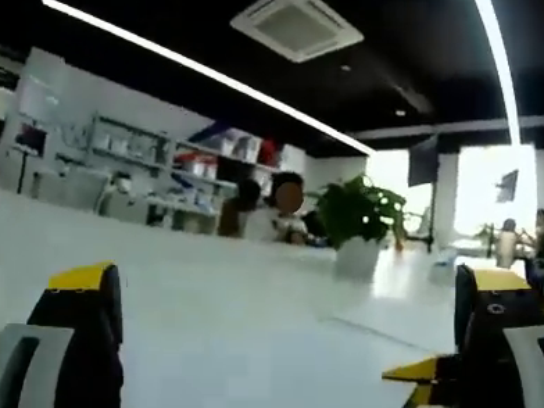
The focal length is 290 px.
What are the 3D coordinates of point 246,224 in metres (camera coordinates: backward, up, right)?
(-1.892, -0.131, -0.164)

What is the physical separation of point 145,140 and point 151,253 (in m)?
4.858

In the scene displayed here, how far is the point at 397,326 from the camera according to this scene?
45.2 cm

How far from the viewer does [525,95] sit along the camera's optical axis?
9.117 feet

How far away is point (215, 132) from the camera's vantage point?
18.934 ft

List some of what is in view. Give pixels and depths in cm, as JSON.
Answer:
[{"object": "potted plant", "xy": [358, 217], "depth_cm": 88.2}]

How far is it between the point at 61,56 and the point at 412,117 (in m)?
6.272

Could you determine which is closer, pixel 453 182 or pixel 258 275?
pixel 258 275

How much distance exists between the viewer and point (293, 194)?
1.984 meters

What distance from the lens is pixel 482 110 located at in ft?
11.750

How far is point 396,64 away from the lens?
2.941 m

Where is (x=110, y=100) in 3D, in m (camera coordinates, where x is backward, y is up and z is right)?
(-4.396, 1.682, -2.898)

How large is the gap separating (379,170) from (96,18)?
18.954 feet

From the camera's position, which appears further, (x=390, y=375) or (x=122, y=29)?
(x=122, y=29)

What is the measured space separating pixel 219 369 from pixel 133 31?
381.3cm

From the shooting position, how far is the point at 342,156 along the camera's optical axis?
6.608 m

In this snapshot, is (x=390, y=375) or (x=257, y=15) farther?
(x=257, y=15)

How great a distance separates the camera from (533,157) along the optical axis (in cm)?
375.0
